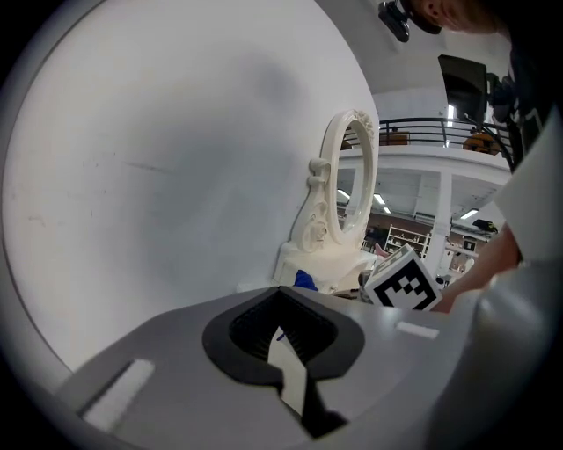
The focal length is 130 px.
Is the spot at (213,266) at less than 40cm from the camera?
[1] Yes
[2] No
1
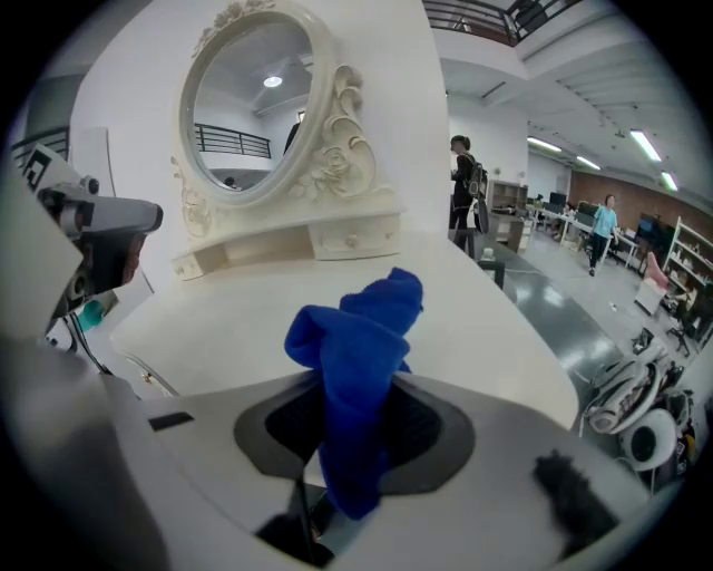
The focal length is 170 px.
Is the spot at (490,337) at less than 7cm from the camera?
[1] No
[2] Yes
1
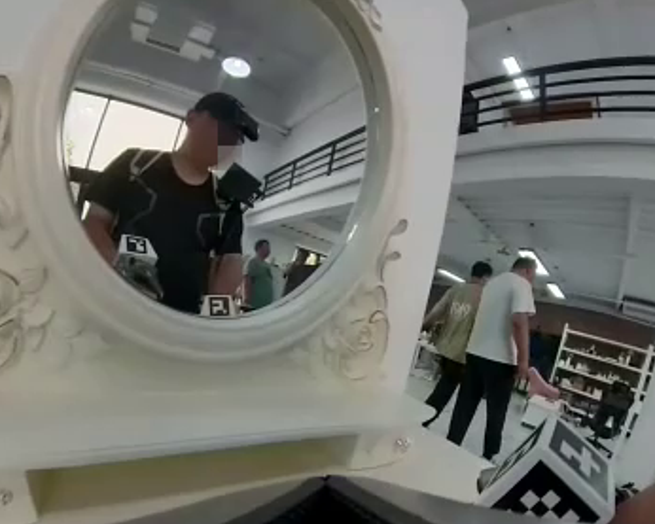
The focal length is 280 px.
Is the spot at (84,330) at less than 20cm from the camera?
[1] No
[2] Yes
1
